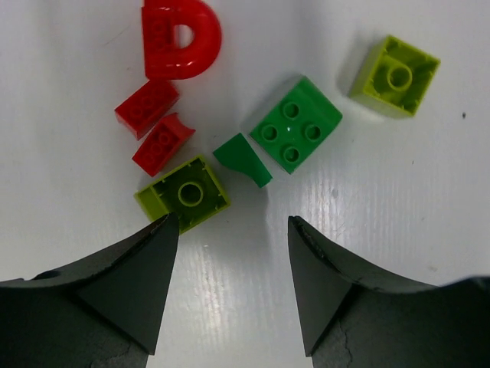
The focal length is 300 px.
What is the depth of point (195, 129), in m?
0.174
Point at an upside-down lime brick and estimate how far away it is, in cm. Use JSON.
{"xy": [184, 193], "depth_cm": 16.1}
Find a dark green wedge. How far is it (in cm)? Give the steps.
Location: (242, 159)
Edges: (226, 142), (258, 187)
Span in the image = √((258 - 226)² + (187 - 142)²) = 55 px
Physical span ≈ 3.0 cm
Distance = focal length · physical span / span in the image = 300 · 3.0 / 55 = 16.4 cm
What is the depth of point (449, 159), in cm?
18.2
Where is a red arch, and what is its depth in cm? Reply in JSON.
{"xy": [181, 38], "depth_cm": 16.4}
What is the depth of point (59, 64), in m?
0.166
